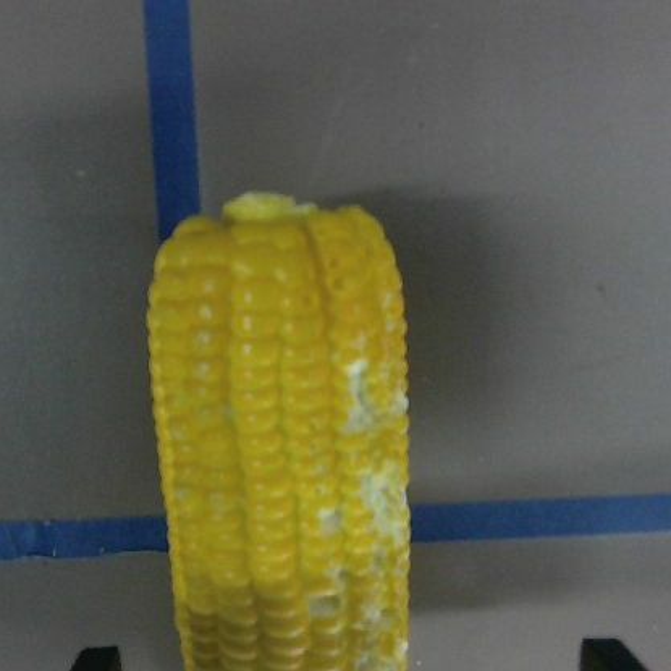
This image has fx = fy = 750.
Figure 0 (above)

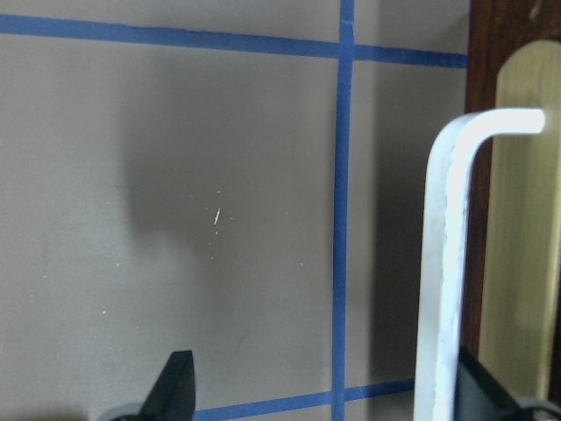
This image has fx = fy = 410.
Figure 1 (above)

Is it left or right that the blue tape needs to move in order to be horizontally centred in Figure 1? left
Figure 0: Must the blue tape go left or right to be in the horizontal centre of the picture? right
